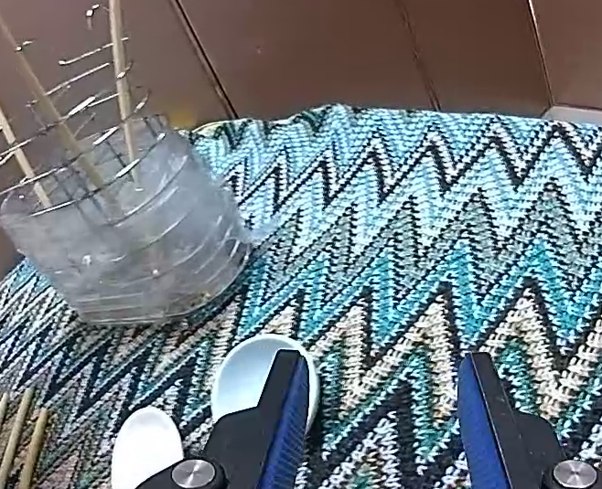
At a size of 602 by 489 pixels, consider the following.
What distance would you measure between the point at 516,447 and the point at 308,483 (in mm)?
132

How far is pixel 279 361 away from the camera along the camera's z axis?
0.117 m

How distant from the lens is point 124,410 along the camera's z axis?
0.911 feet

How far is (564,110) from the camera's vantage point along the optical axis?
986 mm

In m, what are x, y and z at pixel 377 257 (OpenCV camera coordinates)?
(0.039, 0.007, 0.284)

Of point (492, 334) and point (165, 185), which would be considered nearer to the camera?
point (492, 334)

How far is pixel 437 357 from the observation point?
8.56 inches

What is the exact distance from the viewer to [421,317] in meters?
0.239

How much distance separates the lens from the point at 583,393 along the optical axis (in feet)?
0.567

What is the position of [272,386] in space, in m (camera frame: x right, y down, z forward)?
(-0.006, 0.028, 0.108)

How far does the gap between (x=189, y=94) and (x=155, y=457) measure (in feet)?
1.456

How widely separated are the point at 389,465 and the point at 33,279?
15.15 inches

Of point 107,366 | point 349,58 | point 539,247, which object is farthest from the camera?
point 349,58

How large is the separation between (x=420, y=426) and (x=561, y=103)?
3.208ft

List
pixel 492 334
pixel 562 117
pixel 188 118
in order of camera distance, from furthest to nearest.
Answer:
pixel 562 117 > pixel 188 118 > pixel 492 334

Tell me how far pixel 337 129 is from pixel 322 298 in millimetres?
172

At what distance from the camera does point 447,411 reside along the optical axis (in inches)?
7.64

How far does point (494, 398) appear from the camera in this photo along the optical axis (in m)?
0.097

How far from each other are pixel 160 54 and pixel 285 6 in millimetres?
167

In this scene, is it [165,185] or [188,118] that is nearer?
[165,185]

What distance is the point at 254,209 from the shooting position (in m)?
0.379

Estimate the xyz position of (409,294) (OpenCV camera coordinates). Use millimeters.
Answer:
(49, 23, 253)

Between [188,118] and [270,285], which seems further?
[188,118]
